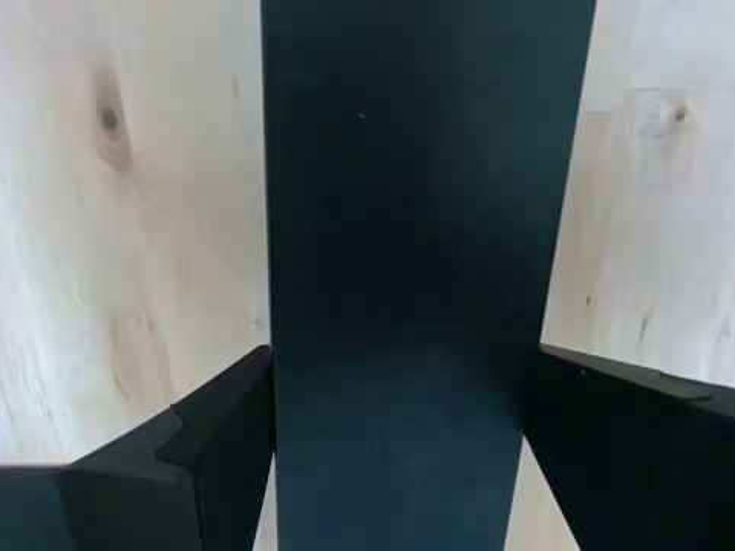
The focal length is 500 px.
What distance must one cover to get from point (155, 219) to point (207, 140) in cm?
2.8

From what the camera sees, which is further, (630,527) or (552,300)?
(552,300)

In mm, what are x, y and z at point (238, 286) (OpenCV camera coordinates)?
(-39, 3, 149)

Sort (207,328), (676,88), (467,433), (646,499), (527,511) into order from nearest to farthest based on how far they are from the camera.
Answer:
(646,499) → (467,433) → (676,88) → (207,328) → (527,511)

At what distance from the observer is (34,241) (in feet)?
0.473

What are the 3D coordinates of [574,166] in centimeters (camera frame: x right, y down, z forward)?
(5.6, -3.0, 13.9)

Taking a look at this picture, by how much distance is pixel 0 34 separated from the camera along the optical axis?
0.126 meters

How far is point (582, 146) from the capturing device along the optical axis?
0.449ft

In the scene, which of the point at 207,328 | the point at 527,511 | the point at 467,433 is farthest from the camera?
the point at 527,511

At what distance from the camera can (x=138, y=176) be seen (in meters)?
0.138

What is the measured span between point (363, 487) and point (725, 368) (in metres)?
0.128

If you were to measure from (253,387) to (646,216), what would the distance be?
0.395 feet

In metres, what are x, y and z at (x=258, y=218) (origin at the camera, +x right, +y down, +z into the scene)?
(-0.032, -0.017, 0.143)

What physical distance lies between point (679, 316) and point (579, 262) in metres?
0.036

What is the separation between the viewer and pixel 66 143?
0.443 feet

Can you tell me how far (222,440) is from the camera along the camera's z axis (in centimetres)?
6.6

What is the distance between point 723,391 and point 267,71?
77 millimetres

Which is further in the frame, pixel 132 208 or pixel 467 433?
pixel 132 208

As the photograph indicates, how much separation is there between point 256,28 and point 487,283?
91mm

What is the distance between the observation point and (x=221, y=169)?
5.43 inches

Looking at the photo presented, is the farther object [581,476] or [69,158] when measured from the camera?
[69,158]

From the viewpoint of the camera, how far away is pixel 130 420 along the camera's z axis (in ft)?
0.540

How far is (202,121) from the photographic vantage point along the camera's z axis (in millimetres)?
134
